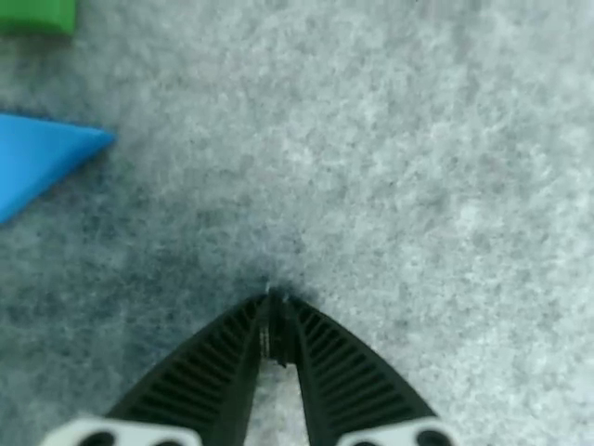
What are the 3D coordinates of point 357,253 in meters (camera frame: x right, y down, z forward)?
(0.014, 0.008, 0.116)

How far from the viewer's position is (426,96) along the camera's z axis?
11.2 centimetres

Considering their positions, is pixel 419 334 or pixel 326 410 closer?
pixel 326 410

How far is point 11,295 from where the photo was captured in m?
0.116

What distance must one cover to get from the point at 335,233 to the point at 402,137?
0.103ft

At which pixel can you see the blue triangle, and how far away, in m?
(38,168), 0.107 m

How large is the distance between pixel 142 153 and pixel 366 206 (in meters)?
0.062

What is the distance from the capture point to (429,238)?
0.115m

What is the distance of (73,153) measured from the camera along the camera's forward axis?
0.354 feet

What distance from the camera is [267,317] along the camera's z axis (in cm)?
10.9

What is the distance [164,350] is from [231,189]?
49 millimetres

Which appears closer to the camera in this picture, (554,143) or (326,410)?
(326,410)

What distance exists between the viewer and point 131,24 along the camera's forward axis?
111 millimetres

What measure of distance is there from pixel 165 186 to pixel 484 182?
0.087 metres

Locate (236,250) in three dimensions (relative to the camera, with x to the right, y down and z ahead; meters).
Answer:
(-0.020, 0.007, 0.115)

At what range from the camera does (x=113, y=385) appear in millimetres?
118

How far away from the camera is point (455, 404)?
117 millimetres
